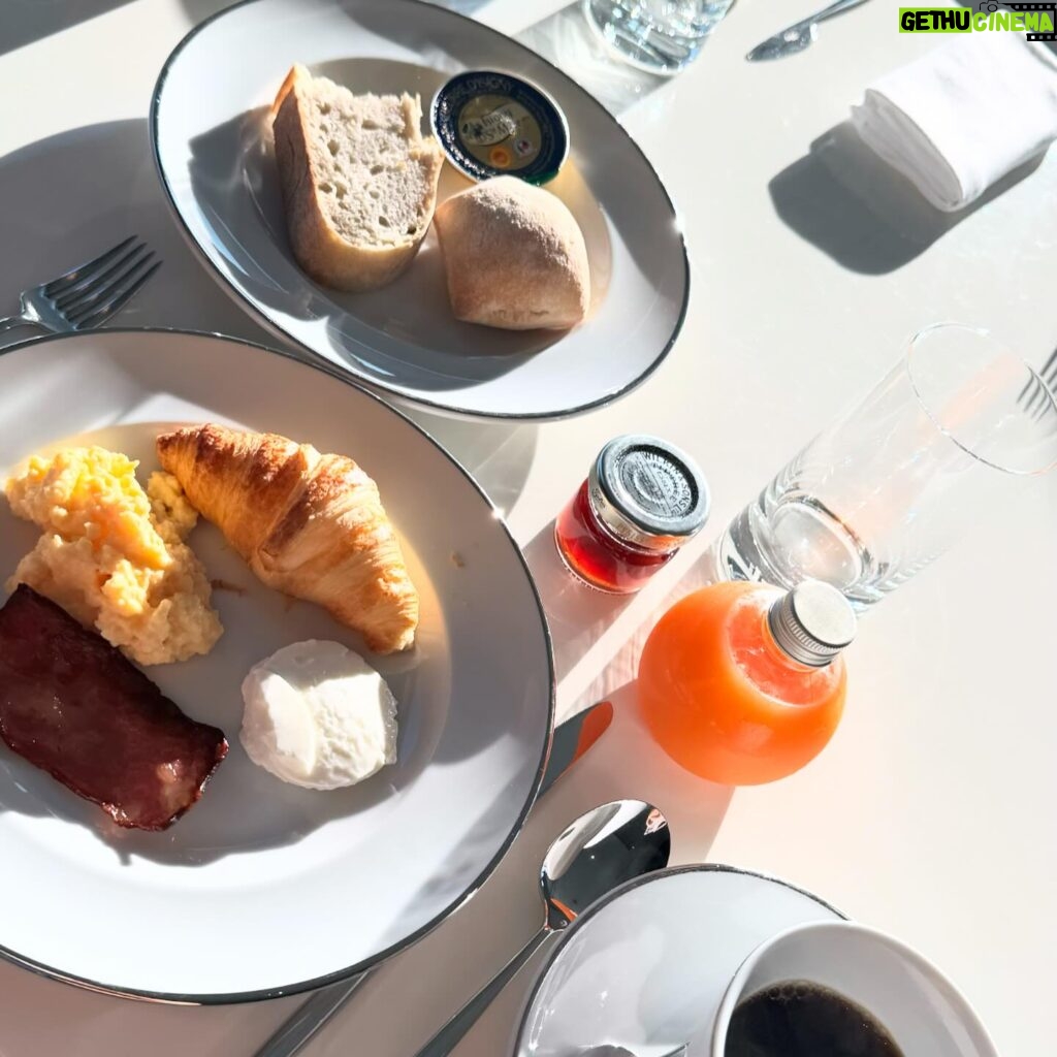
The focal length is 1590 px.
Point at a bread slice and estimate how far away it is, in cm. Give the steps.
Pixel: (352, 180)
Edge pixels: (326, 78), (378, 288)
Apparent size = √((378 - 326)² + (288 - 78)²) = 216 px
Real size ≈ 9.1 cm
Depth = focal length · real size / apparent size = 1590 · 9.1 / 216 = 67.0 cm
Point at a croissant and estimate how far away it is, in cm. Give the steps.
Pixel: (301, 525)
Edge pixels: (177, 430), (417, 620)
Apparent size = √((417 - 177)² + (620 - 430)²) = 306 px
Real size ≈ 11.1 cm
Depth = focal length · real size / apparent size = 1590 · 11.1 / 306 = 57.7 cm
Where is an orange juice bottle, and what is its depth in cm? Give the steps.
Pixel: (746, 677)
Edge pixels: (658, 741), (850, 606)
Apparent size = √((850 - 658)² + (741 - 606)²) = 235 px
Real size ≈ 8.7 cm
Depth = focal length · real size / apparent size = 1590 · 8.7 / 235 = 58.9 cm
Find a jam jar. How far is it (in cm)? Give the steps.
Pixel: (632, 513)
Edge pixels: (579, 578), (680, 451)
Apparent size = √((680 - 579)² + (578 - 451)²) = 162 px
Real size ≈ 6.3 cm
Depth = focal length · real size / apparent size = 1590 · 6.3 / 162 = 61.8 cm
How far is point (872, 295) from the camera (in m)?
0.820
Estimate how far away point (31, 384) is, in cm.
56.5
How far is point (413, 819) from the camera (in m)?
0.551
